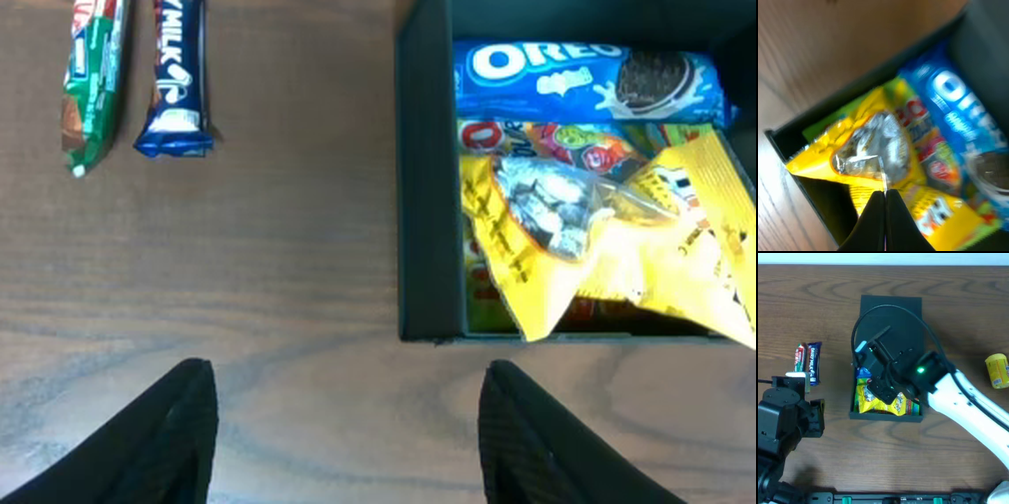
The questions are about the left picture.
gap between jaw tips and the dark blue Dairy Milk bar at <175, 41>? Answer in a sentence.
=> The straight-line distance between the gripper tips and the dark blue Dairy Milk bar at <175, 41> is 243 mm.
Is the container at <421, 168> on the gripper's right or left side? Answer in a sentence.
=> Horizontally, the container at <421, 168> is offset from the gripper to the right.
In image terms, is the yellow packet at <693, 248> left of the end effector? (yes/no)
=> no
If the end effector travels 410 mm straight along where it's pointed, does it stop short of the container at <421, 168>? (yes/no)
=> no
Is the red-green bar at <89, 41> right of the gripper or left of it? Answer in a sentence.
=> To grasp the red-green bar at <89, 41>, the jaws have to slide left.
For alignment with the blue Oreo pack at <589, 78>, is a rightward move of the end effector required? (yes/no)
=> yes
